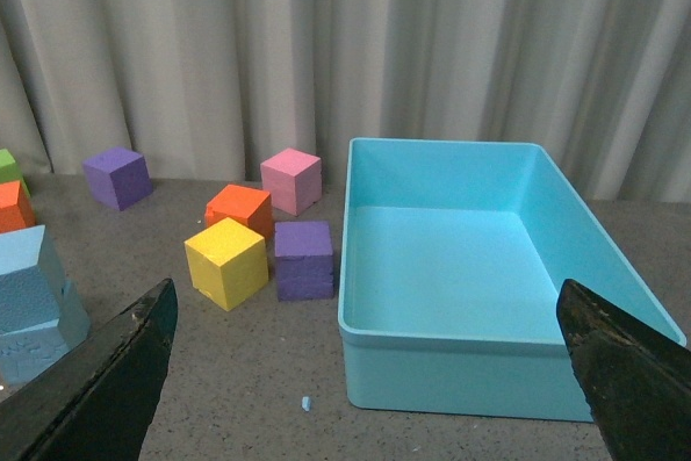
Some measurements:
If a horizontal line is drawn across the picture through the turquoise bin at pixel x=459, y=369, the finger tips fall above it.
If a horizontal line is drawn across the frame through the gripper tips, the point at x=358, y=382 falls below it.
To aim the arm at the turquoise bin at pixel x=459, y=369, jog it 9.3cm right and 21.2cm down.
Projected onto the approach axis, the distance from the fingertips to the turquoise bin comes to 14.8cm.
